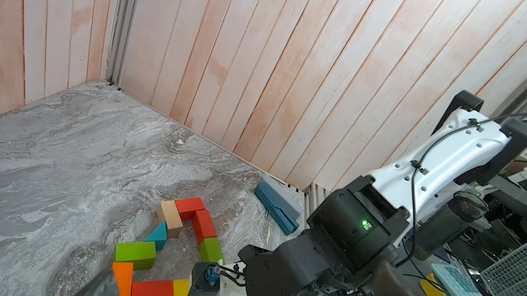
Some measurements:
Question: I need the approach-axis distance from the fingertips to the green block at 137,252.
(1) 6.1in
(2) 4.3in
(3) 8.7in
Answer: (3) 8.7in

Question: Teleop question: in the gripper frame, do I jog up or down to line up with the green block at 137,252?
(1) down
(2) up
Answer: (1) down

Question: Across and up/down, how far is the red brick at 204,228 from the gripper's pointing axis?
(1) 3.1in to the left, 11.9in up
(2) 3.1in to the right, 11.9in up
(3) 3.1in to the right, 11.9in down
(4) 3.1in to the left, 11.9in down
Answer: (4) 3.1in to the left, 11.9in down

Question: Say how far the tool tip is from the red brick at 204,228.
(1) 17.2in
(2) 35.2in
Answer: (1) 17.2in

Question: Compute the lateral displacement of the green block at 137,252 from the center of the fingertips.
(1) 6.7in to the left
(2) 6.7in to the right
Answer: (1) 6.7in to the left

